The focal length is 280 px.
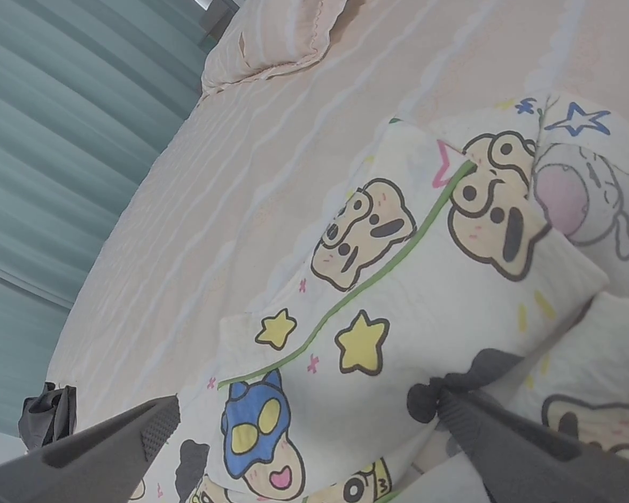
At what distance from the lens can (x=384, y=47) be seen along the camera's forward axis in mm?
233

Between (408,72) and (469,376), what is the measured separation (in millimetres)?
210

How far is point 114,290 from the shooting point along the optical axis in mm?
473

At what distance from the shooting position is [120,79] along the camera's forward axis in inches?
39.57

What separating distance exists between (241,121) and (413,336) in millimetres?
405

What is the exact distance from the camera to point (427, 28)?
0.204m

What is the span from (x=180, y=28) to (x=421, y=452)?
5.473ft

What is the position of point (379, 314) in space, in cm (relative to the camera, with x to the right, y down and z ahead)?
(2.2, 2.1, 9.2)

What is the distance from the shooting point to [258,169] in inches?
10.21

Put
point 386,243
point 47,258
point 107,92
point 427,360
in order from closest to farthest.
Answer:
point 427,360 < point 386,243 < point 107,92 < point 47,258

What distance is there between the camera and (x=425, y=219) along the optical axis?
0.310 ft

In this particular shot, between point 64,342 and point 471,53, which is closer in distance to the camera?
point 471,53

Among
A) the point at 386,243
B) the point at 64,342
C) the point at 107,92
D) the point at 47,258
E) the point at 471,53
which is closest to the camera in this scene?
the point at 386,243

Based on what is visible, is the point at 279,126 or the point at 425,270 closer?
the point at 425,270

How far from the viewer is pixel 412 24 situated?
226 mm

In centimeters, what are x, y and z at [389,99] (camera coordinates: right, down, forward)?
(5.5, -11.0, 18.3)

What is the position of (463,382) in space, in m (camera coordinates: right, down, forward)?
(0.047, 0.040, 0.075)

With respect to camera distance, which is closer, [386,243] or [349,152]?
[386,243]

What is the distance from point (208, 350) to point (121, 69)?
1486mm

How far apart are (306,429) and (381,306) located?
1.99 inches

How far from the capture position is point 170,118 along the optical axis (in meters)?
1.209

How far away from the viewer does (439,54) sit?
6.87 inches

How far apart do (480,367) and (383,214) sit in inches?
2.57
